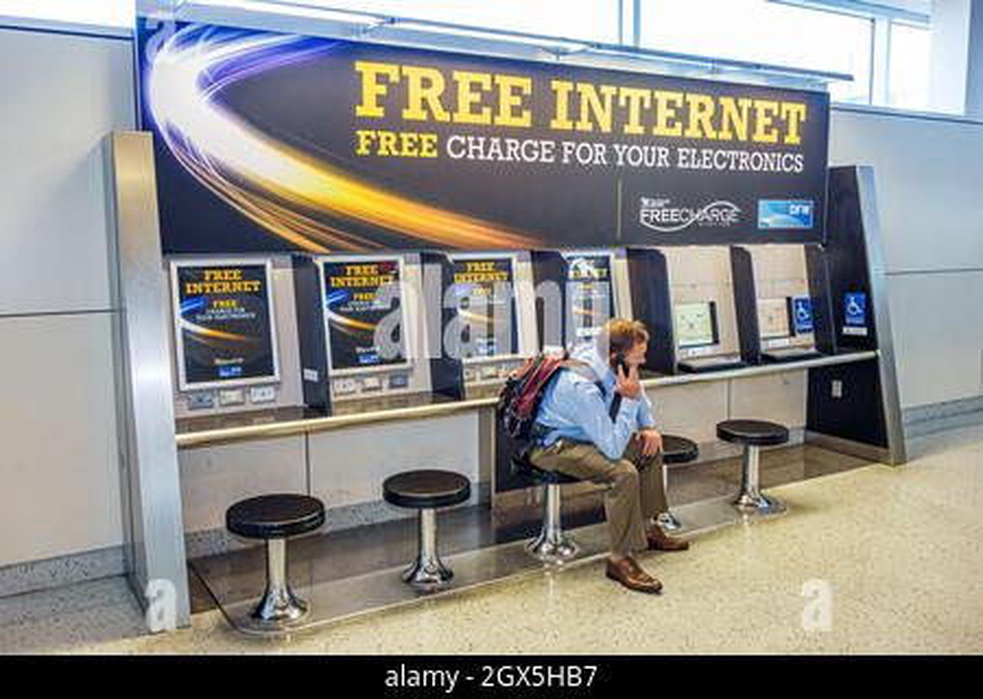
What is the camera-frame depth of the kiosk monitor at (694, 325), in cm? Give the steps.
Opposite edges: (696, 302), (696, 348)
Real span parallel to the image plane ≈ 26.0 cm
Apparent span = 348 - 302 = 46 px
Focal length ≈ 880 px
Depth = focal length × real span / apparent span = 880 × 26.0 / 46 = 497.4 cm
